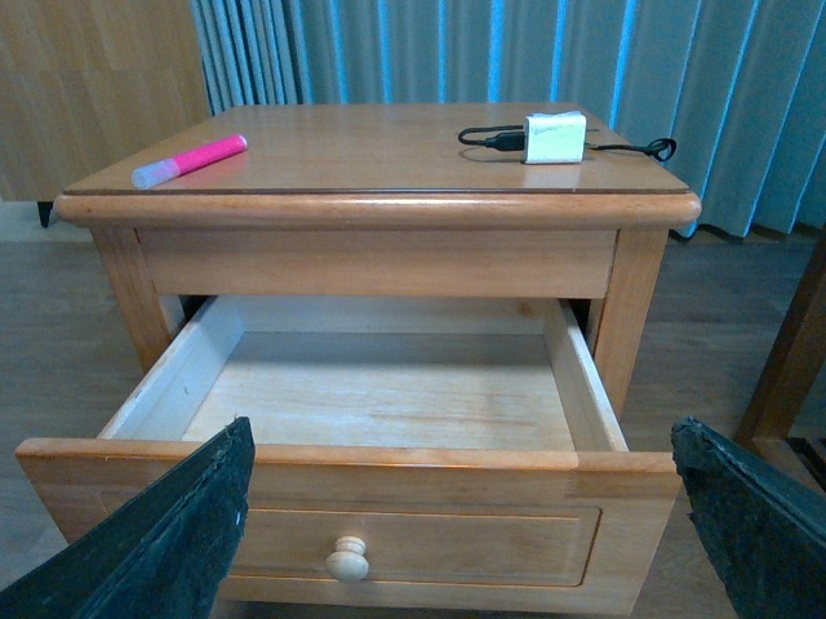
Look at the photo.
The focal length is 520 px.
What's the forward offset of the drawer seen at x=443, y=432 from the fingertips along the tool axis?
25.8 centimeters

What's the forward offset of the white charger block seen at x=555, y=136 from the fingertips along the tool axis?
35.6 centimeters

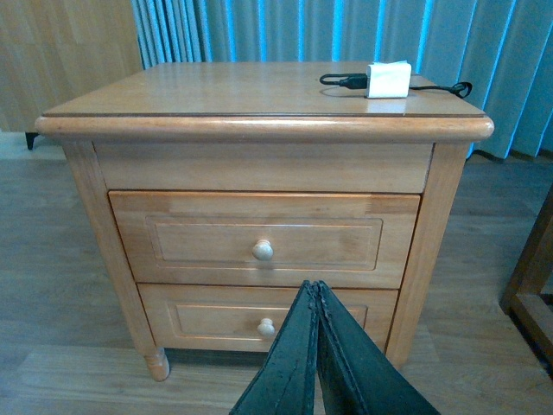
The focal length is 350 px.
What's the forward offset of the drawer seen at x=183, y=237 from the fingertips along the tool axis?
29.1 centimeters

What's the forward offset of the white charger block seen at x=389, y=78 from the fingertips along the tool axis?
34.2 centimeters

